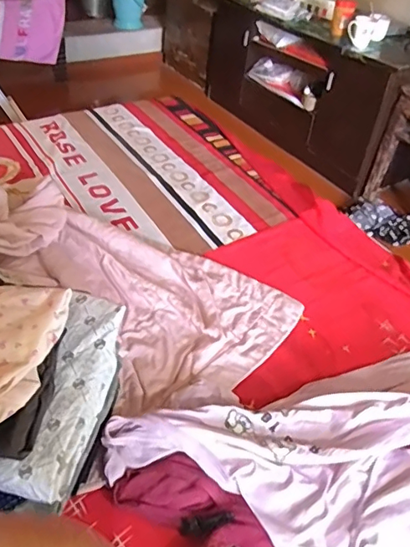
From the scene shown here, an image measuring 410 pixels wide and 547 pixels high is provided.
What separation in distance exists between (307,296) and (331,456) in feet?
1.181

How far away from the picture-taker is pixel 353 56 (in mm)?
2081

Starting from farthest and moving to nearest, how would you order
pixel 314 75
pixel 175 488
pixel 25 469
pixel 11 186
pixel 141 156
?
pixel 314 75
pixel 141 156
pixel 11 186
pixel 175 488
pixel 25 469

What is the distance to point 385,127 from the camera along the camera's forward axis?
2.123 m

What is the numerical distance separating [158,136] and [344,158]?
48.51 inches

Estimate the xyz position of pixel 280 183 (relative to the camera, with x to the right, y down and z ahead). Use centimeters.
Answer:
(20.0, -24.2, 134.4)

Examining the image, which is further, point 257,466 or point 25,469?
point 257,466

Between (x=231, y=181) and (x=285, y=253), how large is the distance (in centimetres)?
29.1

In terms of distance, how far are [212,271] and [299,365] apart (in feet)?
0.826

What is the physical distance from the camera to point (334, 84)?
2260mm

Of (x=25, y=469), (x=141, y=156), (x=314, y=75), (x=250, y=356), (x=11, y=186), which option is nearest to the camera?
(x=25, y=469)

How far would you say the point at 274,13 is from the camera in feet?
7.834

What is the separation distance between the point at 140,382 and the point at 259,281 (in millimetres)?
338

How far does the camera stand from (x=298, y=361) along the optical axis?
899 mm

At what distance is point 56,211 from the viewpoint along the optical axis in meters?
1.045

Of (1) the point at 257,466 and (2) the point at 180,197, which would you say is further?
(2) the point at 180,197

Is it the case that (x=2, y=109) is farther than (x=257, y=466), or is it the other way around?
(x=2, y=109)

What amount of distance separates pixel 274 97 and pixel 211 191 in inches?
64.86

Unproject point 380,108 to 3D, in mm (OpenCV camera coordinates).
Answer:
(731, -692, 2087)

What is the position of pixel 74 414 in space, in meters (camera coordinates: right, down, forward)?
(-0.133, 0.140, 0.533)

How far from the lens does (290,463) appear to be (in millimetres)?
708

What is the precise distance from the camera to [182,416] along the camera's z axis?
0.721 m

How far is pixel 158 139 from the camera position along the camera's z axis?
56.83 inches
